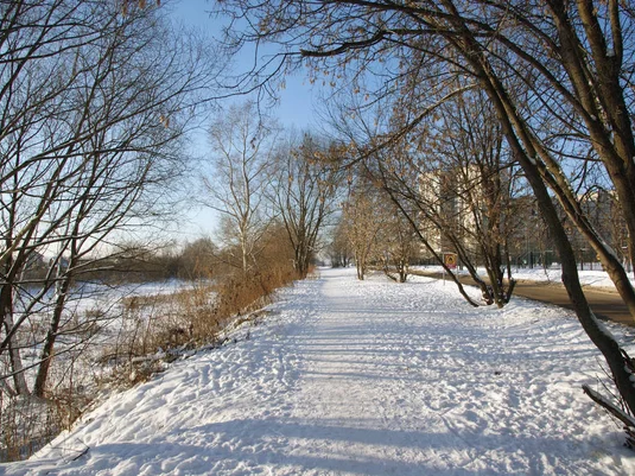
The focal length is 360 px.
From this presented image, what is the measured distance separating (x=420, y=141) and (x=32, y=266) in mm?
7621

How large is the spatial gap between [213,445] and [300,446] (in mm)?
778

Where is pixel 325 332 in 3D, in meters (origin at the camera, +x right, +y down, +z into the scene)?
(0.17, 2.02, 7.60)

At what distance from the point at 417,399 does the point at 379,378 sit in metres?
0.76

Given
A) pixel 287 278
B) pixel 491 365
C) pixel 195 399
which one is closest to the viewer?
pixel 195 399

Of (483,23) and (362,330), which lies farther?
(362,330)

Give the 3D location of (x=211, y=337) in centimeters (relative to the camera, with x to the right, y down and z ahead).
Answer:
(-224, 211, 751)

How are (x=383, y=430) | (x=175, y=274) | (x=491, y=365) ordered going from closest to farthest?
1. (x=383, y=430)
2. (x=491, y=365)
3. (x=175, y=274)

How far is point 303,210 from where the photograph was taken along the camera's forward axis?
27.5m

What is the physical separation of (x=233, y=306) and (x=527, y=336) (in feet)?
25.6

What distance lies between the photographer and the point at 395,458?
9.44 ft

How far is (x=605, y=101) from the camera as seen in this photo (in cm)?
285

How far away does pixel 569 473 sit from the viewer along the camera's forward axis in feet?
9.16

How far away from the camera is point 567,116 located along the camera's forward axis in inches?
163

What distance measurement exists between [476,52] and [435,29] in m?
0.46

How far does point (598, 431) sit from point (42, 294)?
26.3 ft

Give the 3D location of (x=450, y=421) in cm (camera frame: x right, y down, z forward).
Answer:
(131, 181, 354)

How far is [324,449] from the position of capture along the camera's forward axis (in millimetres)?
3030

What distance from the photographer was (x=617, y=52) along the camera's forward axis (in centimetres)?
303

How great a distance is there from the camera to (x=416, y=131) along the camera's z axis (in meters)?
5.29

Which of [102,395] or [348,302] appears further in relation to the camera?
[348,302]

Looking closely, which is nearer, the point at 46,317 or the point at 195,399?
the point at 195,399

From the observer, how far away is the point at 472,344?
6.46 meters
